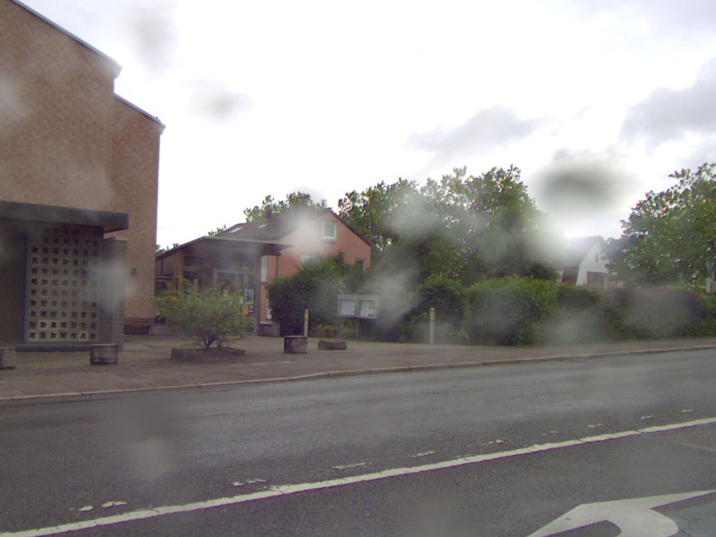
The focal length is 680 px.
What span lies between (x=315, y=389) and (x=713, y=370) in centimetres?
798

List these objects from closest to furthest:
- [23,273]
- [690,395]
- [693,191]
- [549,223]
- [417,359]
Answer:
[690,395], [417,359], [23,273], [549,223], [693,191]

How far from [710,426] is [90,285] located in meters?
16.9

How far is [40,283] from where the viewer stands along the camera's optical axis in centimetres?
1880

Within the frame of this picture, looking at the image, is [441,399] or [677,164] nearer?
[441,399]

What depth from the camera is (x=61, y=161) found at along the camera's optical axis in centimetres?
2273

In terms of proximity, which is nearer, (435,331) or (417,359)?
(417,359)

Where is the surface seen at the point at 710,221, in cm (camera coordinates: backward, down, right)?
(-5248, -314, 2463)

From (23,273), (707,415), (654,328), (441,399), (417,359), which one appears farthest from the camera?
(654,328)

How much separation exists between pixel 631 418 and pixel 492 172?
6310 centimetres

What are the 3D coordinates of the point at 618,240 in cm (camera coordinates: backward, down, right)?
(-6473, -236, 2286)

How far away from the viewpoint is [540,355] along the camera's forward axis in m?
18.2

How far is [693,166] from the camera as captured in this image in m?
56.3

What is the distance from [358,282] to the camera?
27288 mm

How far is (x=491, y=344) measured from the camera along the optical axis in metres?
20.5

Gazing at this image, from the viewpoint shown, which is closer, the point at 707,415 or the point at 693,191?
the point at 707,415

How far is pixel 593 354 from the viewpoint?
18.5 meters

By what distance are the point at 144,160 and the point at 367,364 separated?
17005mm

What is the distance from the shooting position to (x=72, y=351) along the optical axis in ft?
53.4

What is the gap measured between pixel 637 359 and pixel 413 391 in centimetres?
893

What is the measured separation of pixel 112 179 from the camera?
2654cm

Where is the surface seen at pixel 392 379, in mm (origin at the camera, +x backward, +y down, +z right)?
(-11972, 1873, 558)

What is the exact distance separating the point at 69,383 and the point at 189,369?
2543mm
